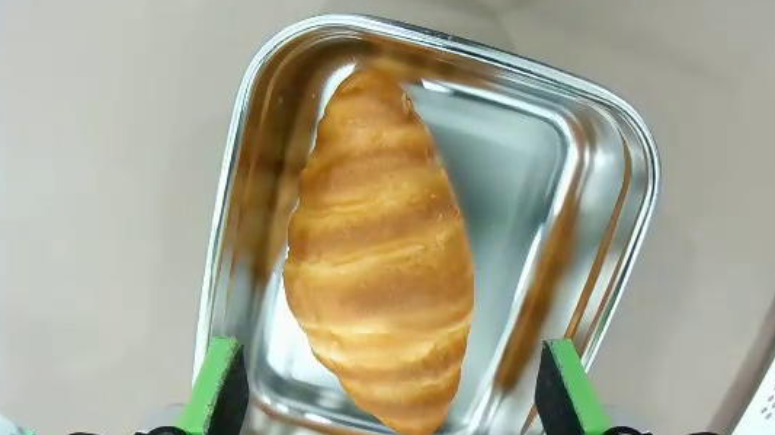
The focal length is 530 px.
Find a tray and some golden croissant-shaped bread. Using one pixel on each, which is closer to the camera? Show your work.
Tray: at (551, 163), depth: about 19.5 cm
Golden croissant-shaped bread: at (380, 287), depth: about 16.8 cm
Compare the depths: 16.8 < 19.5
Closer to the camera: golden croissant-shaped bread
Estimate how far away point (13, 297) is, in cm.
23.3
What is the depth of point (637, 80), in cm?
19.1
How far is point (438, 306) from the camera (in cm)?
17.3
